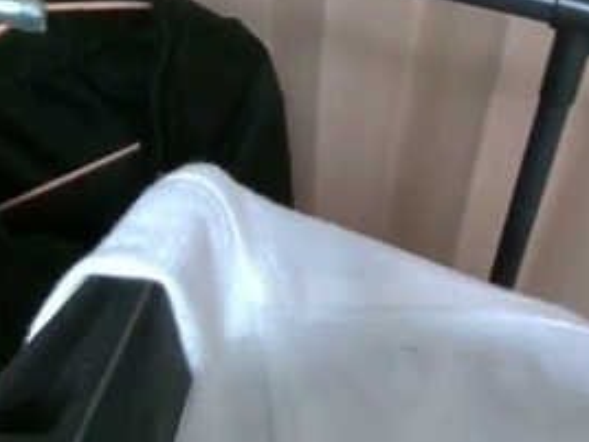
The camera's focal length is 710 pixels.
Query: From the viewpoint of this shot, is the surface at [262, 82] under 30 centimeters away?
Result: no
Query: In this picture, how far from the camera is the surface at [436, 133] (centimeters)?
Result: 86.5 centimeters
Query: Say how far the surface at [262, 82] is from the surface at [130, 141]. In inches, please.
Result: 4.4 inches
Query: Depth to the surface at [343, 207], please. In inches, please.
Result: 38.0 inches
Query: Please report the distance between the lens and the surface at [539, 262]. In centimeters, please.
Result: 94.6 centimeters
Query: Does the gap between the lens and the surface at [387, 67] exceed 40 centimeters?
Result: yes
